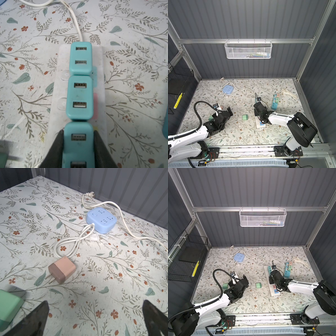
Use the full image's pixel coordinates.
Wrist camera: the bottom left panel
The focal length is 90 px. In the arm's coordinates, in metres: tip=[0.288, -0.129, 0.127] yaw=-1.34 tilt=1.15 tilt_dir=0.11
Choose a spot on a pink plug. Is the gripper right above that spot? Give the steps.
Pink plug: at (62, 269)
Going straight down, the gripper lands at: (78, 319)
Gap right in the image ≈ -0.046 m
Gap up in the image ≈ 0.080 m
Image right, in the arm's axes = (cos(yaw), sin(yaw)) = (cos(-1.34), sin(-1.34)) = (0.229, -0.973)
Image up, in the arm's axes = (-sin(yaw), cos(yaw)) = (0.973, 0.229)
Move = gap right · image right + gap up · image up = -0.046 · (0.229, -0.973) + 0.080 · (0.973, 0.229) = (0.067, 0.063) m
New position = tip + move = (0.288, -0.129) + (0.067, 0.063) = (0.355, -0.066) m
Length of the move = √(0.067² + 0.063²) = 0.092 m
Lined up (within 0.02 m)? 0.092 ≥ 0.02, so no
